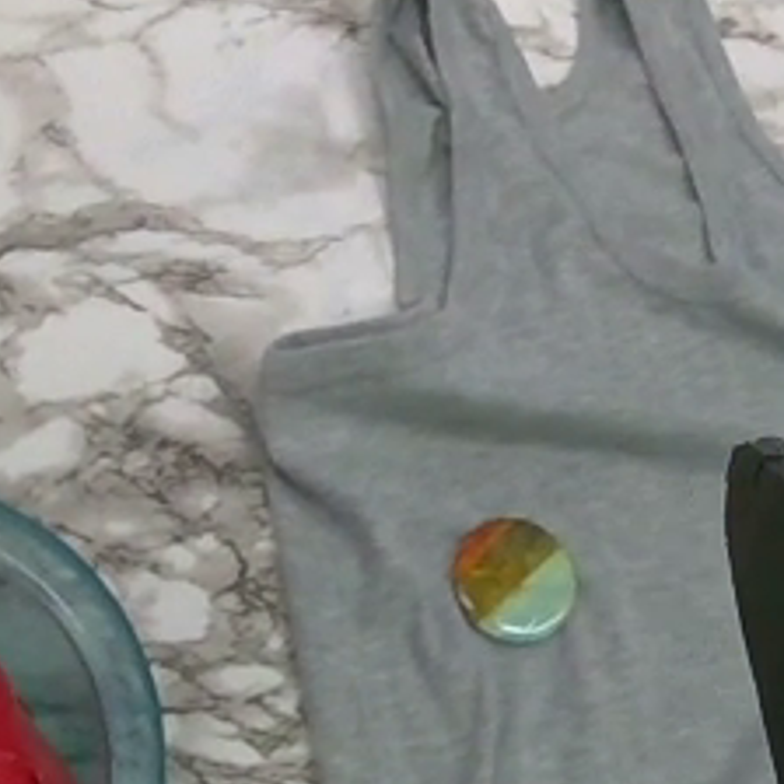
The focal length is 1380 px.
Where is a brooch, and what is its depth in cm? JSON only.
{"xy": [512, 579], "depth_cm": 47.8}
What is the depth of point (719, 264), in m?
0.570
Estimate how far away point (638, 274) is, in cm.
55.9
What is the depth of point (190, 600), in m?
0.451
